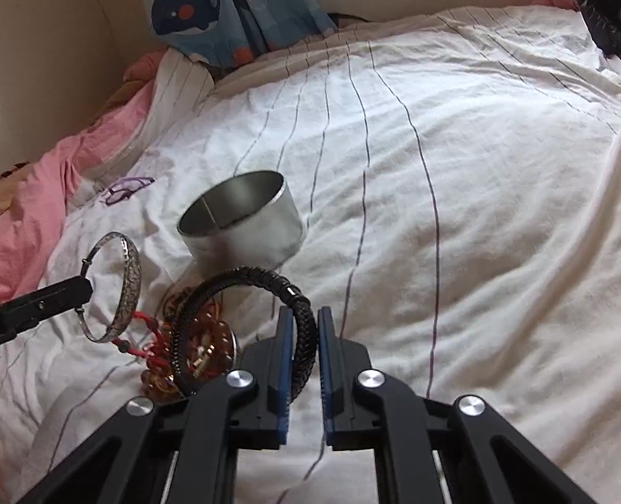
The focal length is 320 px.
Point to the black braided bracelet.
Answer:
(240,302)

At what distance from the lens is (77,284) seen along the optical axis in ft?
0.555

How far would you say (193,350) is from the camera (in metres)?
0.195

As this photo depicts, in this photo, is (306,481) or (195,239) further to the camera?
(195,239)

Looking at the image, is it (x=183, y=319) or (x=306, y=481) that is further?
(x=183, y=319)

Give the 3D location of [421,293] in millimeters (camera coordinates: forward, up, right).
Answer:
(182, -25, 66)

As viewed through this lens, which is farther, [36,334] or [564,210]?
[36,334]

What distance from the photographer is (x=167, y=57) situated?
72.2cm

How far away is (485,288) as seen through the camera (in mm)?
169

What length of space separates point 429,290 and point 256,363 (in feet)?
0.412

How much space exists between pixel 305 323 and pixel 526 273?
0.445 ft

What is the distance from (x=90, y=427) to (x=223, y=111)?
699mm

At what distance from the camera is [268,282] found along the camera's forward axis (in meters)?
0.142

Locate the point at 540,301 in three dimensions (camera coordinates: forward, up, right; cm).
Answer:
(14.3, -2.8, 12.6)

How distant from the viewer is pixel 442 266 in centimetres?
18.4

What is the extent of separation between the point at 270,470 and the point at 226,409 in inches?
3.47

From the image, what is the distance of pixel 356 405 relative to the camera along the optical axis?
2.96 inches

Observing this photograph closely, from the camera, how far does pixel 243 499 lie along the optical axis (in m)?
0.109
